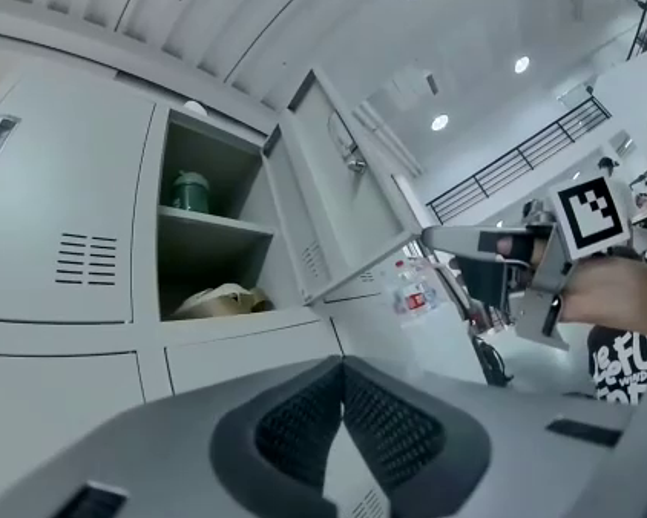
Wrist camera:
- camera range to the spot at pixel <520, 169>: 3.92 m.
- point-to-point distance the spot at pixel <163, 322>–the spot at pixel <261, 199>: 0.39 m.
- the spot at pixel <426, 124> minus the spot at pixel <261, 199> depth: 3.65 m.
- the spot at pixel <426, 124> distance from the spot at pixel <270, 126>: 4.27 m.
